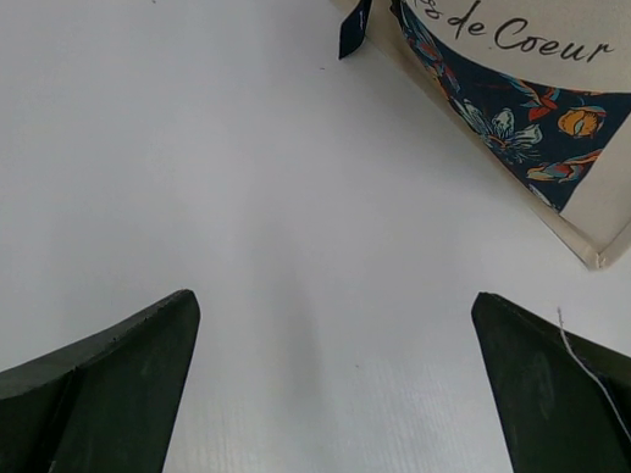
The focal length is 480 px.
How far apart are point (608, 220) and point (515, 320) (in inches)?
10.41

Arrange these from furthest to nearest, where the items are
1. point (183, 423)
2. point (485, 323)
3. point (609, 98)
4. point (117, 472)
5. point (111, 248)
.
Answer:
point (111, 248), point (183, 423), point (609, 98), point (485, 323), point (117, 472)

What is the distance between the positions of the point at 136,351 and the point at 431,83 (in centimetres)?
35.6

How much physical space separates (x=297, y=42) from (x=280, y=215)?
16.3 cm

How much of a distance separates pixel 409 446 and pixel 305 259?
15.1 centimetres

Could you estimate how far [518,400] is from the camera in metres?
0.113

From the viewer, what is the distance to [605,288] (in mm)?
358

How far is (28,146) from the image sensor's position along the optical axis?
1.251ft

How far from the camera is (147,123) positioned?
39.0 cm

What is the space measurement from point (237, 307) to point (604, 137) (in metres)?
0.263

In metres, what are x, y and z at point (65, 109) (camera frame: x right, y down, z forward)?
(-0.199, -0.102, 0.393)

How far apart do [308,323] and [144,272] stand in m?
0.124

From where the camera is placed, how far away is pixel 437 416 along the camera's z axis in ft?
1.068

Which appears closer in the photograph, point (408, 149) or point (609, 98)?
point (609, 98)

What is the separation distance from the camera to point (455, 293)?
353mm

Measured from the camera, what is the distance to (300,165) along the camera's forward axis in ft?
1.254

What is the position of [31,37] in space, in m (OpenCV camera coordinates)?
(-0.238, -0.167, 0.415)

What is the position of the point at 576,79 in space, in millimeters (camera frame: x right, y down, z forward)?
(135, -81, 237)

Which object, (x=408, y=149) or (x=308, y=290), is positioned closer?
(x=308, y=290)

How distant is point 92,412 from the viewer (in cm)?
9.0

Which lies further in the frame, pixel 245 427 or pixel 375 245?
pixel 375 245

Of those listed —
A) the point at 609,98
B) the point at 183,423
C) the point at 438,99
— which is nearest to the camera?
the point at 609,98

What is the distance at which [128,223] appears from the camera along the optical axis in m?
0.363
